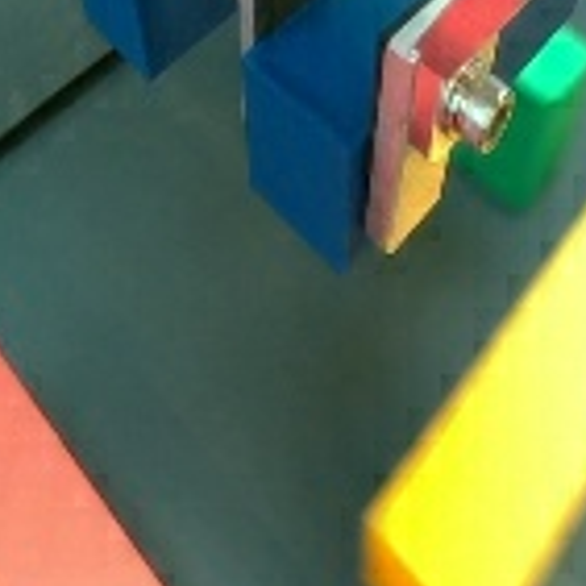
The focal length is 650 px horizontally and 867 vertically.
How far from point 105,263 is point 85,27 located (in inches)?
3.72

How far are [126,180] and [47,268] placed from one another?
43mm

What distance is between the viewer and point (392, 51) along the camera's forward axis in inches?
4.29

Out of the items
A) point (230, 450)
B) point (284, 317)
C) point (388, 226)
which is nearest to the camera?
point (388, 226)

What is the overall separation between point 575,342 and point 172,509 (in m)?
0.131

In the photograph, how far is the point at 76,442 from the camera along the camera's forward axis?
22.3cm

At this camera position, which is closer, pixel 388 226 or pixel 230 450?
pixel 388 226

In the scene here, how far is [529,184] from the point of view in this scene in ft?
0.835

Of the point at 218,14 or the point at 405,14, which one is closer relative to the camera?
the point at 405,14

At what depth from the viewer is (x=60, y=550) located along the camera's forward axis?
0.496ft

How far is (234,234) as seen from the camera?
26.2 cm

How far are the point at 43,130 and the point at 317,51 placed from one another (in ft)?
0.642

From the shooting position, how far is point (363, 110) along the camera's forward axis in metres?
0.128

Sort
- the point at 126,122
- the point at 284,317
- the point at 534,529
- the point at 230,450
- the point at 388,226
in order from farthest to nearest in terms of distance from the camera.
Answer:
the point at 126,122, the point at 284,317, the point at 230,450, the point at 534,529, the point at 388,226

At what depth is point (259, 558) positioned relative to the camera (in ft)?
0.668

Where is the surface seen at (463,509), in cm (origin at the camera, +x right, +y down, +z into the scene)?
(4.5, 4.2, 17.1)

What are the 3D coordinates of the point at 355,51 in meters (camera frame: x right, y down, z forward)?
(0.013, -0.038, 0.137)

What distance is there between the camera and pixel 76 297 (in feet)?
0.822

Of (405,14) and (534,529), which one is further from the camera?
(534,529)

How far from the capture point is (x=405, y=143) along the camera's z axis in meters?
0.117

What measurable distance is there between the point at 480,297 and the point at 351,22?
128mm

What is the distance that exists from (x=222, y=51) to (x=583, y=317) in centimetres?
19.4

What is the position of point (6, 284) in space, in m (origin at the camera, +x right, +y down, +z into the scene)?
(-0.112, -0.002, 0.254)
